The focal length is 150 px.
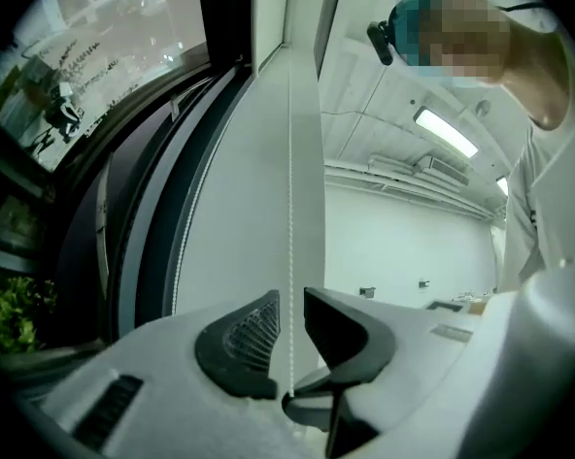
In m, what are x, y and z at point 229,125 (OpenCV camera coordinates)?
(-0.139, -0.249, 0.290)

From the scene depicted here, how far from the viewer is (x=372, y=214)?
191.3 centimetres

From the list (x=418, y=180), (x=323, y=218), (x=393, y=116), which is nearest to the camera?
(x=323, y=218)

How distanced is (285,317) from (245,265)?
9.8 cm

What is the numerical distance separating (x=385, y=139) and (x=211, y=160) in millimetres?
2052

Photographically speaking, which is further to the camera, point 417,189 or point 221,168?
point 417,189

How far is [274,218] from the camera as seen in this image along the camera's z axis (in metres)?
0.24

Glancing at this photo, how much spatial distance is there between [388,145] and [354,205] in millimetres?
930

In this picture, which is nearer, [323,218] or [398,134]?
[323,218]

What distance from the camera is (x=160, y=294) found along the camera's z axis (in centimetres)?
15.8

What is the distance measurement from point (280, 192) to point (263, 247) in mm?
101

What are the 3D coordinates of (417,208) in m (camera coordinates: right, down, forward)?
(2.219, -0.338, 2.022)

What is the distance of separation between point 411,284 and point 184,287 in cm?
253.0

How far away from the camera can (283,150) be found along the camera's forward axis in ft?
0.91

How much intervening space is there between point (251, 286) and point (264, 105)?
1.437 ft

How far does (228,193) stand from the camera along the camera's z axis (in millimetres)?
244

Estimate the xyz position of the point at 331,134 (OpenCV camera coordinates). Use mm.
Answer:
(536, -1139, 1523)

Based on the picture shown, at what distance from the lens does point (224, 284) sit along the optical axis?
0.673ft

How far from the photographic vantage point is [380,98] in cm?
98.9

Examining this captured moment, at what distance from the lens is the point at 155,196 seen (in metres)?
0.17

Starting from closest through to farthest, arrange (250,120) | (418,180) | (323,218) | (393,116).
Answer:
(323,218) < (250,120) < (393,116) < (418,180)

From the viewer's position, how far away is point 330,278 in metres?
1.66

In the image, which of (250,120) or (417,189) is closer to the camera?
(250,120)
